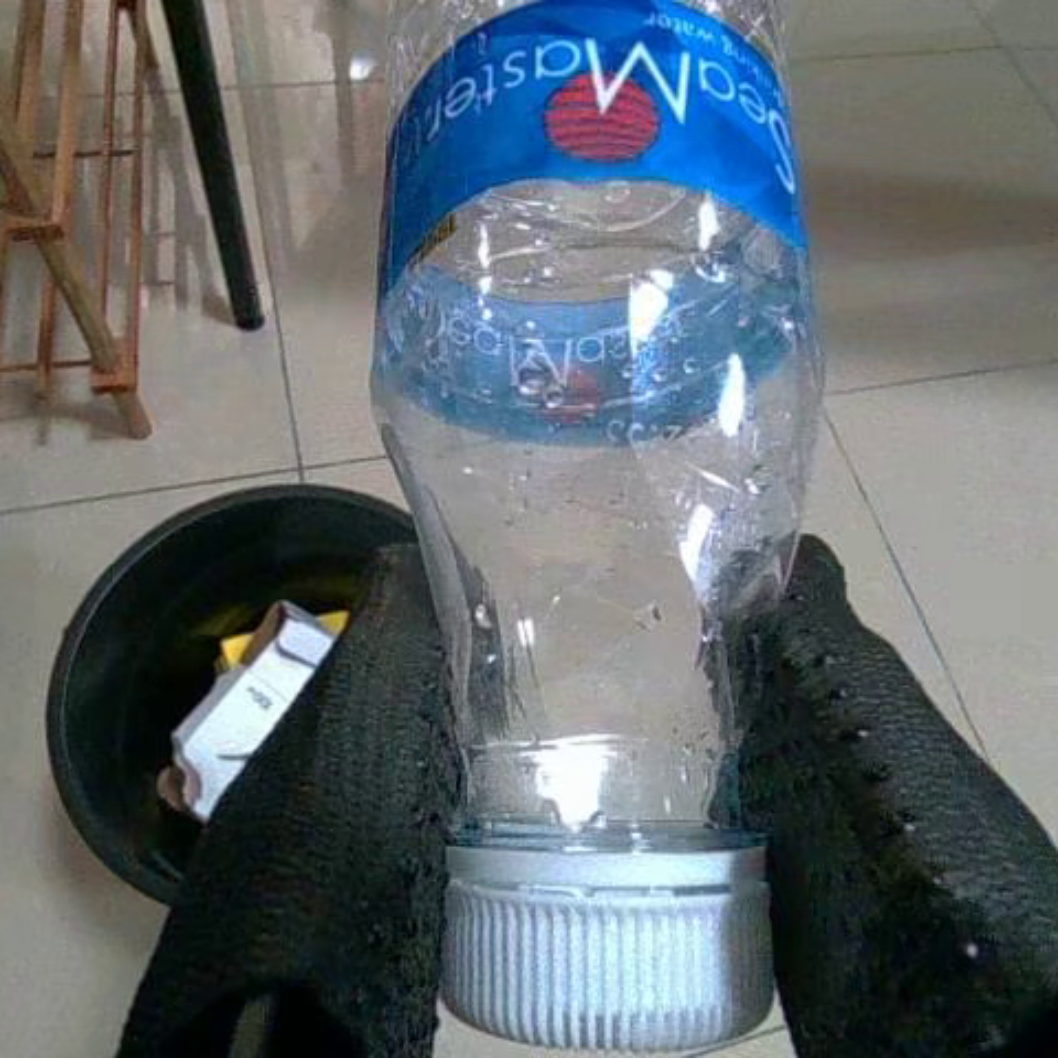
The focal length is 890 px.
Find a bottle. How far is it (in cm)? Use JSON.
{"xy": [598, 373], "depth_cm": 7.9}
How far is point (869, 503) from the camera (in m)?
0.865
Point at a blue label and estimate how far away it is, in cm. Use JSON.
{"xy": [563, 89], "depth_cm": 8.1}
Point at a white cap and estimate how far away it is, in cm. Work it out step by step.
Position in the image: (578, 948)
Edge pixels: (446, 948), (770, 948)
Size in the image = 770 − 446 = 324 px
Actual size ≈ 2.5 cm
Distance = focal length × actual size ÷ size in the image = 890 × 2.5 ÷ 324 = 6.9 cm
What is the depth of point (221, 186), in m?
0.737
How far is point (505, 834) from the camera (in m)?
0.070
